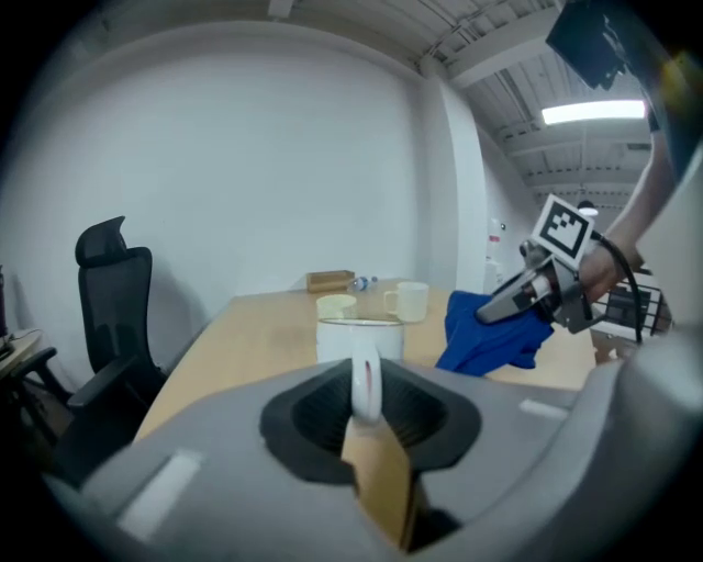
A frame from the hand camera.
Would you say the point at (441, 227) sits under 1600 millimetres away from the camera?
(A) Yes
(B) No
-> (A)
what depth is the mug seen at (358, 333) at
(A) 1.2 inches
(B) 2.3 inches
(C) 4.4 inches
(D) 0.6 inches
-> (C)
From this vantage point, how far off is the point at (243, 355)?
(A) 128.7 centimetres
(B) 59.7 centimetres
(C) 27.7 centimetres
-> (C)
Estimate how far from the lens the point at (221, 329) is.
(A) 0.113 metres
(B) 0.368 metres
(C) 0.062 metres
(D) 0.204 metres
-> (B)
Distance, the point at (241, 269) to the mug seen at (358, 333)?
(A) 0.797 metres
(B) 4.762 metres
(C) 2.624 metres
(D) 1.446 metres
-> (A)
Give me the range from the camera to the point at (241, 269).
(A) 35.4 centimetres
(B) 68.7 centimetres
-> (B)
